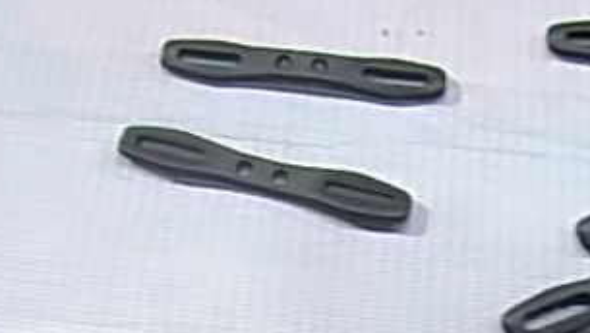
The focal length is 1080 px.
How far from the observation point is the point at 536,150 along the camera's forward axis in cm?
25.5

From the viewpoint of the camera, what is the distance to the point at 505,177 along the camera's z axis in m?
0.25

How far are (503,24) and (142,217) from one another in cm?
10.1

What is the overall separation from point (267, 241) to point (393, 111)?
45 millimetres

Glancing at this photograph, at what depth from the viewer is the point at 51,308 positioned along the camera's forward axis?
240 mm

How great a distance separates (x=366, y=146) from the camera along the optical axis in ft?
0.84

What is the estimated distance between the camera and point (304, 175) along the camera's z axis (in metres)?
0.25

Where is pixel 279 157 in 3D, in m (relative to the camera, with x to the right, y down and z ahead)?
(-0.004, -0.002, 0.252)

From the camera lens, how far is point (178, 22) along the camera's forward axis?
0.27 metres

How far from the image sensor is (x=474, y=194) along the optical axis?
0.819ft

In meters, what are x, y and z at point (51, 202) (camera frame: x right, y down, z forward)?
(-0.057, 0.008, 0.251)

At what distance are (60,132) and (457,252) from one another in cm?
9.8

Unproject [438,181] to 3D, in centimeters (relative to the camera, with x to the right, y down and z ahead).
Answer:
(3.3, 0.3, 25.1)

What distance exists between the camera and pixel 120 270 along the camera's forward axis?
243 millimetres

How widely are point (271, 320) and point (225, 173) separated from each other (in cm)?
3.6

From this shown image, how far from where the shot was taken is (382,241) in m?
0.24

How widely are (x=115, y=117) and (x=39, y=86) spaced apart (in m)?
0.02

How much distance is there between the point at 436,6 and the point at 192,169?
0.246 ft
